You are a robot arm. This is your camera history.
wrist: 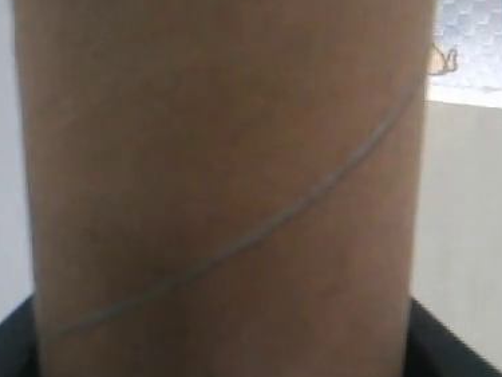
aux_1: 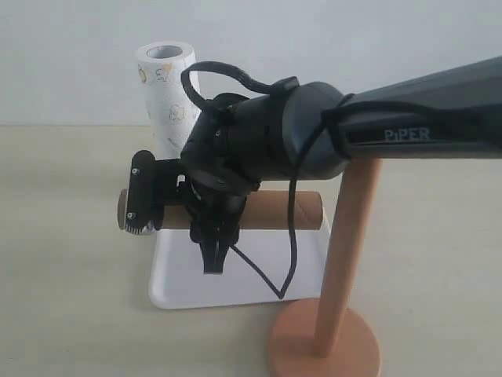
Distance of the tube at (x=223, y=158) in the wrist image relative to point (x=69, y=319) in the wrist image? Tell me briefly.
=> Roughly 3 cm in a straight line.
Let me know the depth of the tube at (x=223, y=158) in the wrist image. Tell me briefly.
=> The camera is 7 cm from the tube at (x=223, y=158) in the wrist image.
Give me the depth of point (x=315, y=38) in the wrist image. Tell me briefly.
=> Around 7 cm.
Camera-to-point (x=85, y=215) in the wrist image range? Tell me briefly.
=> It's roughly 7 cm from the lens.
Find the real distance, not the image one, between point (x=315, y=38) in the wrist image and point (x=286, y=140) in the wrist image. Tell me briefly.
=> About 1 cm, straight-line.
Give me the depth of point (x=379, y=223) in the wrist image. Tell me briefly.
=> It's 8 cm away.
